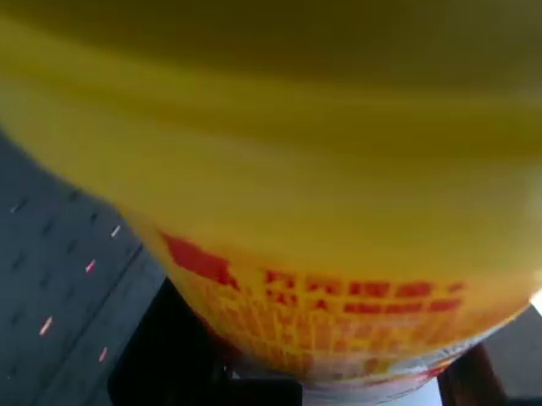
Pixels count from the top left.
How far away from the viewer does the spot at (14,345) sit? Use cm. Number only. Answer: 25.4
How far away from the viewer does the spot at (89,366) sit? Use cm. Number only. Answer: 31.9
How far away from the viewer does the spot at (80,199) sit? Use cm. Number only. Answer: 27.0
